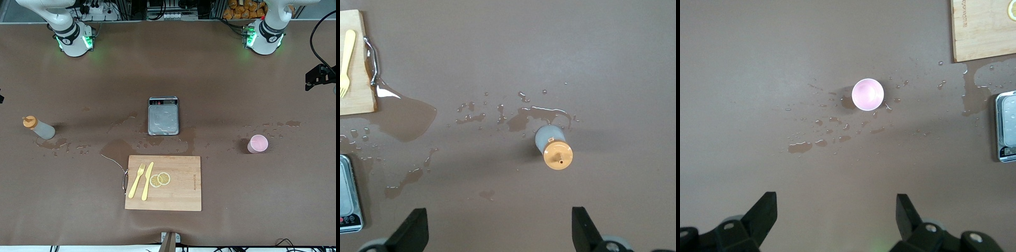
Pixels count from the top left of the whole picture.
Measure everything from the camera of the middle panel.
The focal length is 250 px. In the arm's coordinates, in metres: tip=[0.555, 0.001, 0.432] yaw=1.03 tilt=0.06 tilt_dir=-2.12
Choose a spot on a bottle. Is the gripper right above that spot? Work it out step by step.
Bottle: pixel (553, 147)
Where the gripper would land: (520, 125)
Offset right in the picture: about 0.065 m
Offset up in the picture: about -0.021 m
Picture right, in the arm's axes = (cos(yaw), sin(yaw)) = (cos(1.03), sin(1.03)) = (0.515, 0.857)
Picture up, in the arm's axes = (-sin(yaw), cos(yaw)) = (-0.857, 0.515)
Move = offset right * picture right + offset up * picture up = 0.065 * (0.515, 0.857) + (-0.021) * (-0.857, 0.515) = (0.051, 0.045) m
New position = tip + move = (0.555, 0.001) + (0.051, 0.045) = (0.606, 0.046) m
Length of the move = sqrt(0.051^2 + 0.045^2) = 0.068 m
Lined up (within 0.02 m)? 0.068 >= 0.02, so no
